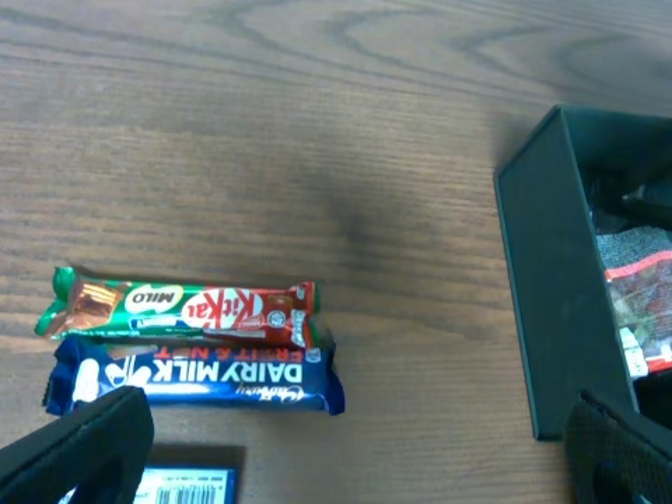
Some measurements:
Prompt: The barcode packet at pixel (x=191, y=483) sits toward which compass direction, east or west, if this photo was taken with the camera level and looking south?
Options: east | west
Response: east

Prompt: Measuring x from the photo's centre, increasing to the right, is the KitKat bar at pixel (x=191, y=301)'s horizontal error negative or positive?
Options: negative | positive
Response: negative

Prompt: If this image were a map with north pointing down, which of the barcode packet at pixel (x=191, y=483) or the KitKat bar at pixel (x=191, y=301) would lie further north?
Options: the barcode packet | the KitKat bar
Response: the barcode packet

